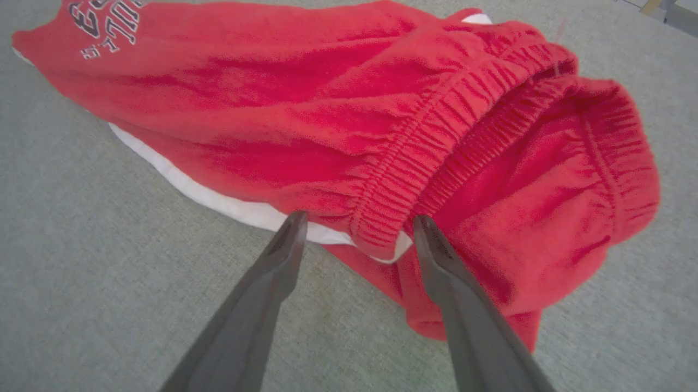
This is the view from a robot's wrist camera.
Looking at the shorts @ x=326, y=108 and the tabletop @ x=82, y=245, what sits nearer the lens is the shorts.
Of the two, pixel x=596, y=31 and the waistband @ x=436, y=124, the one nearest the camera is the waistband @ x=436, y=124.
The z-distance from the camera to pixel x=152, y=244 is 13.7 centimetres.
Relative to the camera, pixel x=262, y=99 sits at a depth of 12.5 centimetres.
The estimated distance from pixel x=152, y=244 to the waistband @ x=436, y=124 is 14.7 centimetres.
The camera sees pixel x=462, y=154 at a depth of 11.3 centimetres.
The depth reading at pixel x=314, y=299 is 12.2 centimetres.
